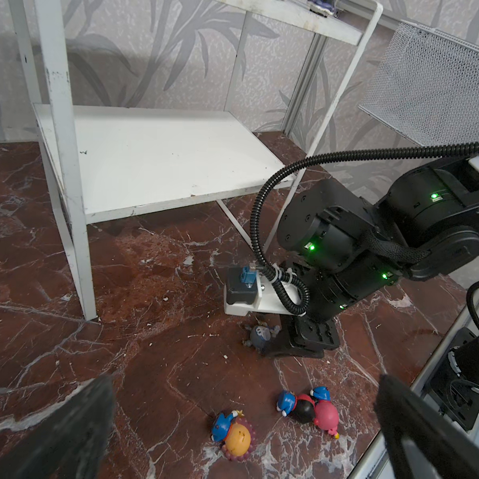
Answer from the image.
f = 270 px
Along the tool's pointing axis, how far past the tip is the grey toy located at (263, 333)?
~21.5 centimetres
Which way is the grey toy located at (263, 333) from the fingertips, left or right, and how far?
right 2.9 centimetres
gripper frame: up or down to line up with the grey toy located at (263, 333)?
down
